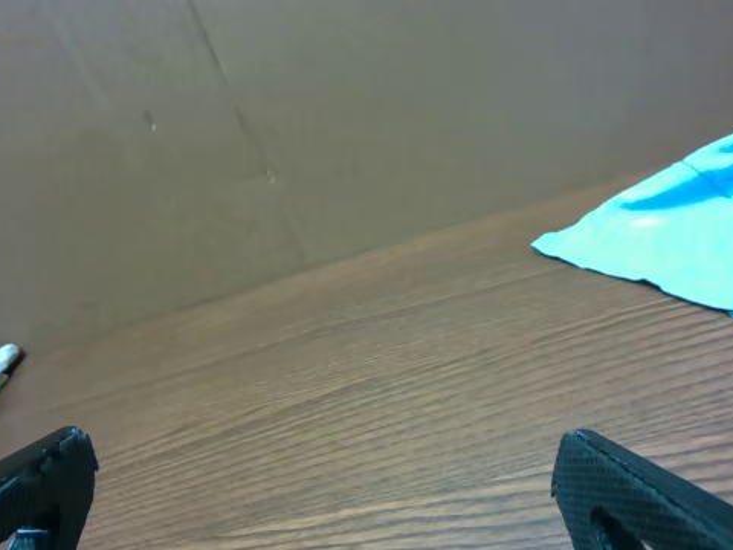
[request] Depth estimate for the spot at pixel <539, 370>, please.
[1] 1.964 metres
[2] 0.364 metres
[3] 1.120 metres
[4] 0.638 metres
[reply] [2]
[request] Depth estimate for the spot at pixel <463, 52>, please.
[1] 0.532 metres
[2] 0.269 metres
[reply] [1]
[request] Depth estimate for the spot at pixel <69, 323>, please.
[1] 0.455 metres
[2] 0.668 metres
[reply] [2]
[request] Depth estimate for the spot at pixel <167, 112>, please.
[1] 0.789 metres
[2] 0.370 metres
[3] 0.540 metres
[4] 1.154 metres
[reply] [3]
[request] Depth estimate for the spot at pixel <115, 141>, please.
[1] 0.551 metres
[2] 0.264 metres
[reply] [1]
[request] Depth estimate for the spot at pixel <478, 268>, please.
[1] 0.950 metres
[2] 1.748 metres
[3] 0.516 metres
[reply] [3]
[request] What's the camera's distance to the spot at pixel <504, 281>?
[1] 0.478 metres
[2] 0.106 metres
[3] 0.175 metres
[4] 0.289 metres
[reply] [1]
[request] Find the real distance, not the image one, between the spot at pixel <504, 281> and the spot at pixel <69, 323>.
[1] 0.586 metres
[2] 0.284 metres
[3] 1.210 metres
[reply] [1]
